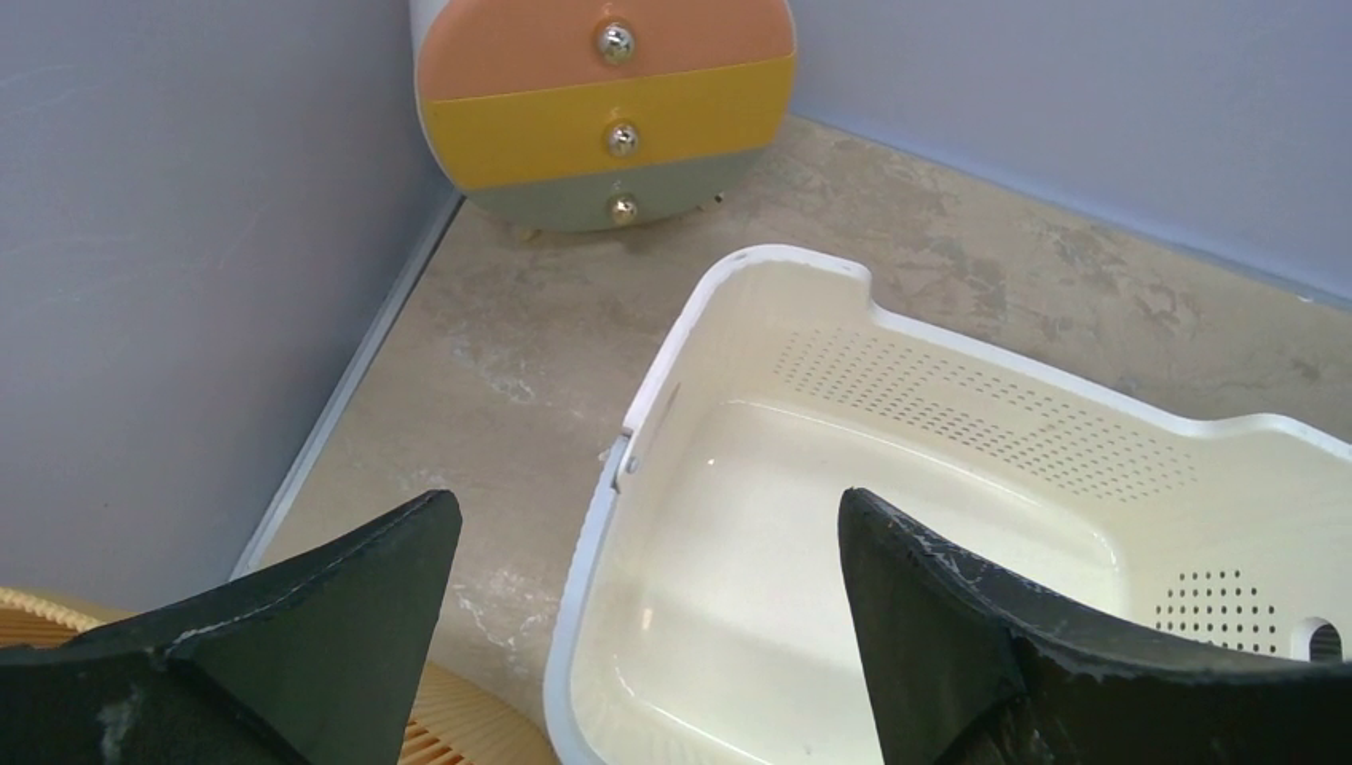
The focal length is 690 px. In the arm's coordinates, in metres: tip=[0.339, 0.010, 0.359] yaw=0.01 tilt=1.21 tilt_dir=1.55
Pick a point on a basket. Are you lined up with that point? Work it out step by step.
Basket: at (1171, 517)
Spot straight below the gripper: (635, 606)
Gap right in the image ≈ 0.343 m
Gap up in the image ≈ 0.052 m
Image right, in the arm's axes = (cos(yaw), sin(yaw)) = (cos(0.01), sin(0.01)) = (1.000, 0.010)
Image up, in the arm's axes = (-sin(yaw), cos(yaw)) = (-0.010, 1.000)
Move = gap right × image right + gap up × image up = 0.343 × (1.000, 0.010) + 0.052 × (-0.010, 1.000) = (0.342, 0.055) m
New position = tip + move = (0.339, 0.010) + (0.342, 0.055) = (0.681, 0.065) m
Length of the move = √(0.342² + 0.055²) = 0.346 m
Lined up (within 0.02 m)? 0.346 ≥ 0.02, so no
